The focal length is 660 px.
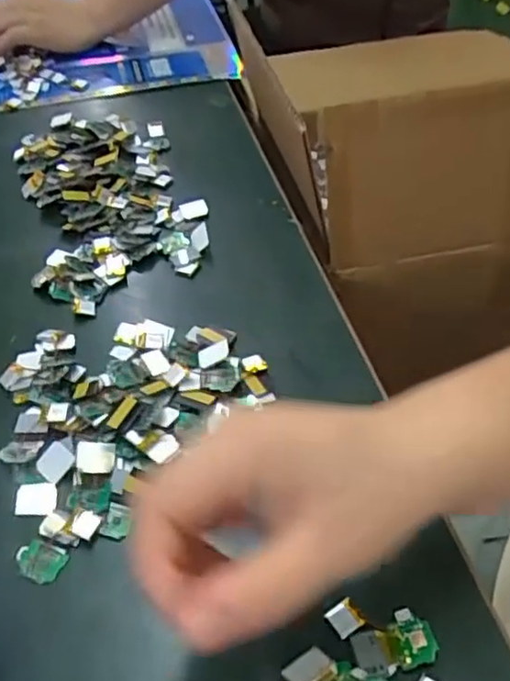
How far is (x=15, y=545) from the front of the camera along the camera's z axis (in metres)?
0.347

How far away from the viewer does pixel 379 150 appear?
1.792 feet

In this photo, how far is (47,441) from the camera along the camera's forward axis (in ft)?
1.259

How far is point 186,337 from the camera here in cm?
45.5

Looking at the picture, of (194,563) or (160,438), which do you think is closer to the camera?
(194,563)

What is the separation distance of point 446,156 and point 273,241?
0.534ft

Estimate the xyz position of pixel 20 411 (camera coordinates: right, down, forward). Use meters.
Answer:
(-0.147, 0.045, 0.407)

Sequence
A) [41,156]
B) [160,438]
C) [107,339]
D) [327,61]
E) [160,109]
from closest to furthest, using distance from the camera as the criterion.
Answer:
[160,438] → [107,339] → [41,156] → [160,109] → [327,61]

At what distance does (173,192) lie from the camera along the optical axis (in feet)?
1.883

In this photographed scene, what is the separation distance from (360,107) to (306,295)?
14.4cm

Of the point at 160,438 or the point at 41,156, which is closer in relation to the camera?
the point at 160,438

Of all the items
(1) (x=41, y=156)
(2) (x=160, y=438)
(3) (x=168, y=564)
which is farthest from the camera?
(1) (x=41, y=156)

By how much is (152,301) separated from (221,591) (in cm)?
30.4

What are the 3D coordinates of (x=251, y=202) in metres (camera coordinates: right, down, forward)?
(-0.003, -0.117, 0.567)

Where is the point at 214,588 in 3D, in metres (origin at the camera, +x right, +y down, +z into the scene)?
(-0.013, 0.080, 0.208)

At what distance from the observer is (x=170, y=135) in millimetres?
637

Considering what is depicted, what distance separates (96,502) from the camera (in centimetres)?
36.3

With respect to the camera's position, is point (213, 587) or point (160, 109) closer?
point (213, 587)

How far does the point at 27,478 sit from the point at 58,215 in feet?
0.836

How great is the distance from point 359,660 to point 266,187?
39.3cm

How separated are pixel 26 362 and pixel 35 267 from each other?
0.112 m

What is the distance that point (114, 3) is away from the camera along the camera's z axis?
3.022 ft

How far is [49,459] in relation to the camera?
0.377 metres
